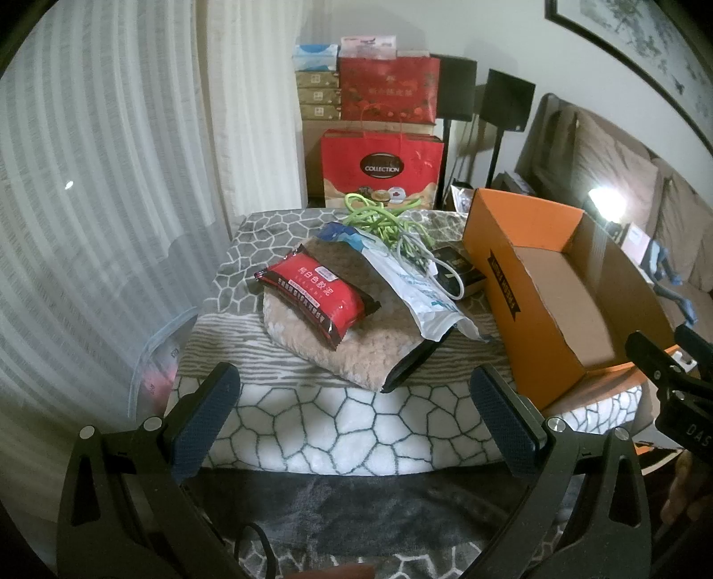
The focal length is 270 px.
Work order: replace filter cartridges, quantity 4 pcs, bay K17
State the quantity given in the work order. 4 pcs
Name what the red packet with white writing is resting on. A fluffy beige item
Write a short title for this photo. Robot gripper facing a cluttered table
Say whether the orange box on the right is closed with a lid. No, the orange box is open at the top.
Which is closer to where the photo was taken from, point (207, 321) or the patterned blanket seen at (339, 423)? the patterned blanket seen at (339, 423)
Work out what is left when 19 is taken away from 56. Taking 19 away from 56 leaves 37.
